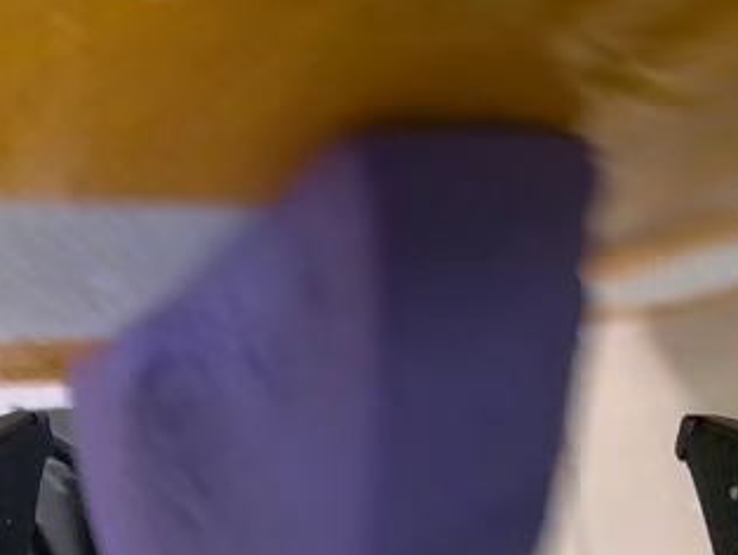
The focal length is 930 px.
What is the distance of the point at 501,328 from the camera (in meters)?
0.069

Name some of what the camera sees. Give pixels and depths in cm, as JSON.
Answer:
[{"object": "purple foam handle", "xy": [339, 417], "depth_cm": 6.8}]

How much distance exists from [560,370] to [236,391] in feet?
0.087

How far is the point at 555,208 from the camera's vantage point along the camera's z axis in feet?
0.229

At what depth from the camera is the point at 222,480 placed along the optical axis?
83mm

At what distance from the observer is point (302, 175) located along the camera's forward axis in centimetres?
6.8

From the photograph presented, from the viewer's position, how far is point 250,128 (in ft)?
0.208

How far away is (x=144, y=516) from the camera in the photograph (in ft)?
0.323

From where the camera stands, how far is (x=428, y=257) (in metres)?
0.064

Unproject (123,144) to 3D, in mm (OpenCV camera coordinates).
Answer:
(-17, -9, 63)

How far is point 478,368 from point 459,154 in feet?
0.050

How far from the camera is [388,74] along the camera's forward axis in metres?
0.062

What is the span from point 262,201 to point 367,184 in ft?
0.039

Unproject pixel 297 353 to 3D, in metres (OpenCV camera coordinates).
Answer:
(-0.005, 0.006, 0.069)
